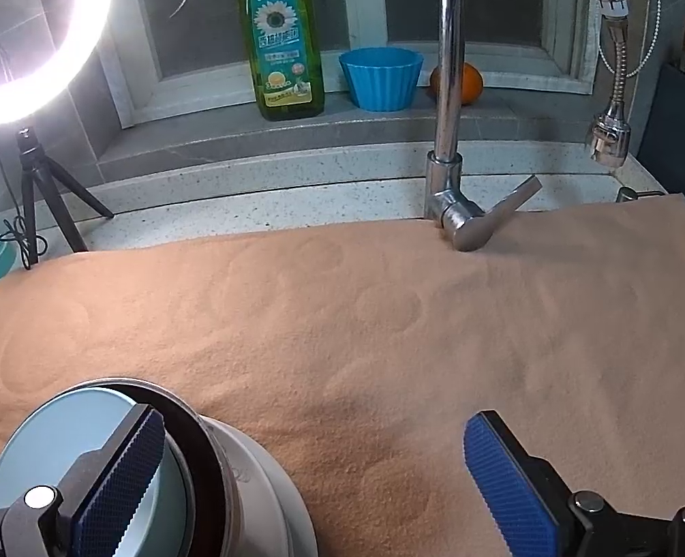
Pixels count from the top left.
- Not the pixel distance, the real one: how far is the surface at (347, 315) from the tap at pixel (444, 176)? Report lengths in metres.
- 0.170 m
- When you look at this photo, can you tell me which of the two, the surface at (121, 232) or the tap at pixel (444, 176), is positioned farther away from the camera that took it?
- The surface at (121, 232)
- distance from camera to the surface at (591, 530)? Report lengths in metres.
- 0.062 m
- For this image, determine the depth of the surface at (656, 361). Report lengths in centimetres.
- 28.7 cm
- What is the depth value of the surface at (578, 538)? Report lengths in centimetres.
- 6.3 cm
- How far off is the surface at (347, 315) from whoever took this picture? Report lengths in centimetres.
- 34.6 cm
